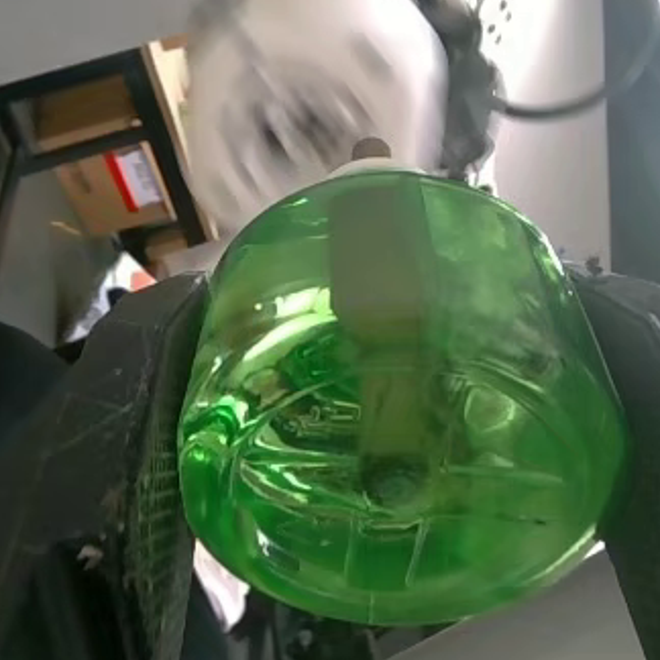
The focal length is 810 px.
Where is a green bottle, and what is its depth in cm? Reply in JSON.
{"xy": [402, 436], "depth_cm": 7.7}
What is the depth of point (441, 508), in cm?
8.0
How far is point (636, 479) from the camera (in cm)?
7.5
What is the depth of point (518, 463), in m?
0.08
